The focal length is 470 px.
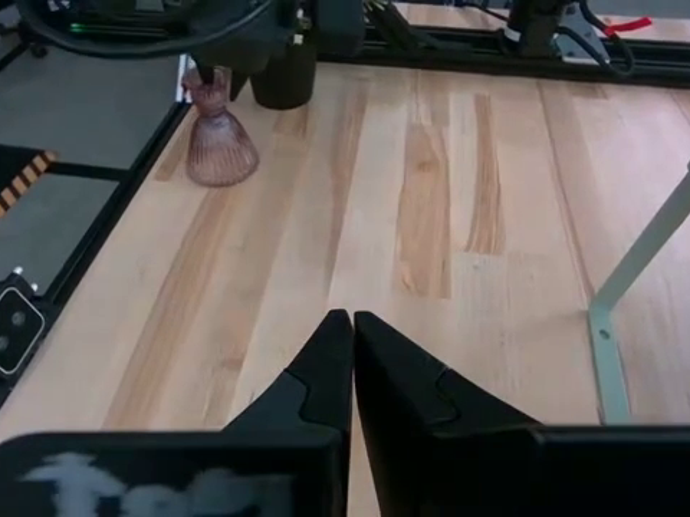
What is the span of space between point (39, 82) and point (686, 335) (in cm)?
260.1

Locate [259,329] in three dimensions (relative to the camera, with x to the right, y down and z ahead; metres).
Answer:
(-0.059, 0.049, 0.322)

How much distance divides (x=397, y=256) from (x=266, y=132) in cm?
20.1

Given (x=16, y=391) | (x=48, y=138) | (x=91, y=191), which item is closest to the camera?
(x=16, y=391)

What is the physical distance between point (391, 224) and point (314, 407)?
0.332 m

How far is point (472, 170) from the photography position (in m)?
0.438

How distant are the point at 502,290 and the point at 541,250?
5.5 cm

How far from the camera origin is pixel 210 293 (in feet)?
1.114

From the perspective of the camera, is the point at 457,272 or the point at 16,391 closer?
the point at 16,391

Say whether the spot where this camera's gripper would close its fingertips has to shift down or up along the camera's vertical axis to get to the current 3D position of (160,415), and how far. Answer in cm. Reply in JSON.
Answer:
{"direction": "down", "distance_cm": 7.8}

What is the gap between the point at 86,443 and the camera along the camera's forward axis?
34 mm

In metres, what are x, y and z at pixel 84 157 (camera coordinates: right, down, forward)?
(-1.014, -0.394, 1.758)

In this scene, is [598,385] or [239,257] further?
[239,257]

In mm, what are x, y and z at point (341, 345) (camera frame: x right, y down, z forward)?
(-1, 16, 85)

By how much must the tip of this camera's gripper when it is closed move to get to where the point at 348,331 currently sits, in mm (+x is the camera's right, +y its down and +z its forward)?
(-3, -4, -17)

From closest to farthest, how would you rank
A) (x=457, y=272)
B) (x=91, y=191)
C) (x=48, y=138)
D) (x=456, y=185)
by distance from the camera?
1. (x=457, y=272)
2. (x=456, y=185)
3. (x=91, y=191)
4. (x=48, y=138)

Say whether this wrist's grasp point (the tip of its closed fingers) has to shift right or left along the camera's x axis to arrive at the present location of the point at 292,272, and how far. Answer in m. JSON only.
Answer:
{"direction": "left", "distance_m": 0.044}

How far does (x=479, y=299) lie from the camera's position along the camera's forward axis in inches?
13.50

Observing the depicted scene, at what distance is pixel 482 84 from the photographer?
537mm

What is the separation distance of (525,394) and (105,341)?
276 mm

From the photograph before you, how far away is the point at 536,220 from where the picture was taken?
0.397 metres

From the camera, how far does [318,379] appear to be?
0.071 m

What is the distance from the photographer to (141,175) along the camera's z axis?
16.68 inches

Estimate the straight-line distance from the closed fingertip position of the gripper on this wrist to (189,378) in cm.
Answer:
22.1

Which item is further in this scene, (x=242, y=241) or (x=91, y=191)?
(x=91, y=191)

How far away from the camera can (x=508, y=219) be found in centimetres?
39.8

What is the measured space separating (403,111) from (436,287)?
0.231 meters
